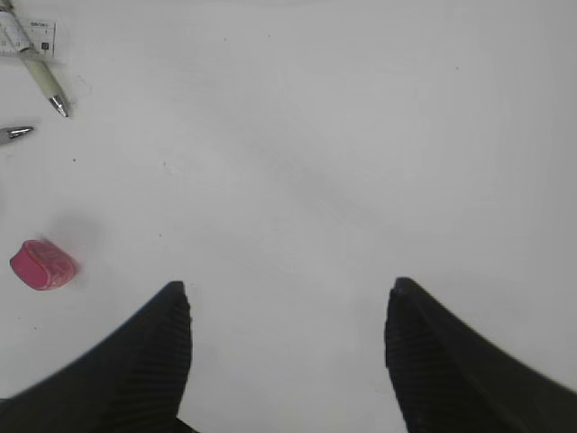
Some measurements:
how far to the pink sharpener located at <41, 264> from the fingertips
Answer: 256 mm
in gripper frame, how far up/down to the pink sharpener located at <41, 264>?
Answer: down by 96 mm
